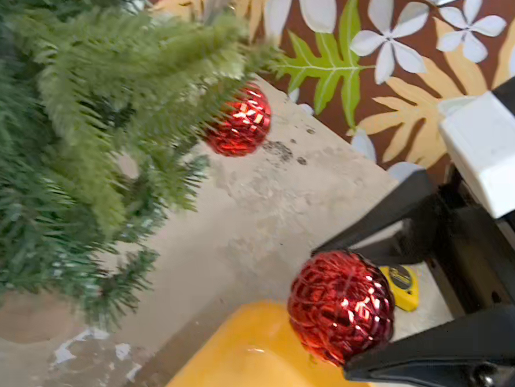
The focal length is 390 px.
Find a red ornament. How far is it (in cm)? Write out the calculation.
Position in the image: (340, 302)
Edge pixels: (293, 329), (385, 279)
Size in the image = sqrt((385 - 293)^2 + (329 - 279)^2) = 105 px
Real size: about 5.3 cm
Depth = focal length * real size / size in the image = 390 * 5.3 / 105 = 19.7 cm
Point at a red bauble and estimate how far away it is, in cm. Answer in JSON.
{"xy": [236, 135], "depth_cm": 27.8}
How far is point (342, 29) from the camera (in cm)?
74.8
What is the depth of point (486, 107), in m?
0.137
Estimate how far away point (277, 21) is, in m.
0.826
